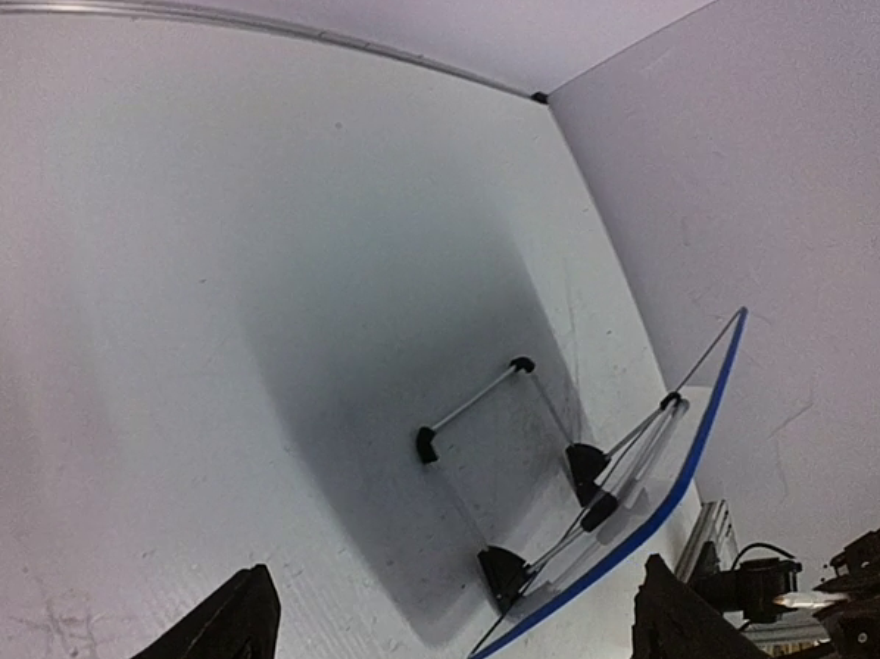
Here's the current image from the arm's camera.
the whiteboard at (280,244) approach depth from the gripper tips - 9.5in.
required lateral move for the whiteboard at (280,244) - Left.
